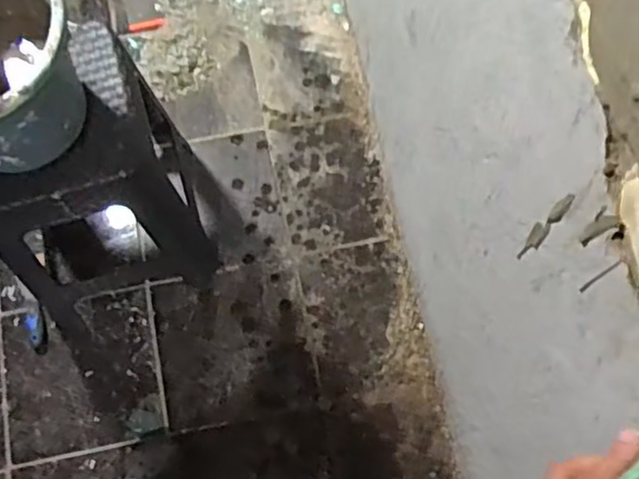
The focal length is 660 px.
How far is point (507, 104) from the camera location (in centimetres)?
71.5

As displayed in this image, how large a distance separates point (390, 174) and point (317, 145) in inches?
7.06

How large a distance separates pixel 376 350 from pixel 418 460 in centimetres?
22.1

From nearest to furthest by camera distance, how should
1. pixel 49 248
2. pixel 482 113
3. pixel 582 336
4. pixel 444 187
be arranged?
1. pixel 582 336
2. pixel 482 113
3. pixel 444 187
4. pixel 49 248

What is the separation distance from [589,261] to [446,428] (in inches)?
28.74

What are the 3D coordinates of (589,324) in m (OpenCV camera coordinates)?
(0.252, 0.080, 0.623)

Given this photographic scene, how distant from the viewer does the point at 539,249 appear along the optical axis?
2.339 feet

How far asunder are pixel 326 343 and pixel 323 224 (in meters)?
0.253

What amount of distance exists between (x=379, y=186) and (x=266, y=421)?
0.545m

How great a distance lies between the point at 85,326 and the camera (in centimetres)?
130.5

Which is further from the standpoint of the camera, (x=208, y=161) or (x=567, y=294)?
(x=208, y=161)

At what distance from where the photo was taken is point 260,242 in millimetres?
1374

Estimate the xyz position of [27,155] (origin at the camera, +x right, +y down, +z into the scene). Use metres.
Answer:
(-0.391, -0.112, 0.872)

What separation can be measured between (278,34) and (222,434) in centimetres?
91.5

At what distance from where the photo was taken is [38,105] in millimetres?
791

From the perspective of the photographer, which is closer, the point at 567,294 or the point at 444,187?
the point at 567,294

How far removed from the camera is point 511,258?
0.799 metres

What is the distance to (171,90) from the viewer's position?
1.478 meters

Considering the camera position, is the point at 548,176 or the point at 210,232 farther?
the point at 210,232

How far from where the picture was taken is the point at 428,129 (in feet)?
3.489

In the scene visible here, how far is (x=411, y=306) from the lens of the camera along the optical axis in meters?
1.327

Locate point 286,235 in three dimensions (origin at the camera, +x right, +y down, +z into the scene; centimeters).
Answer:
(-7.1, -0.8, 138.1)

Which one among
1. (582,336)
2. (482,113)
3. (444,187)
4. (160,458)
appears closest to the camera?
(582,336)
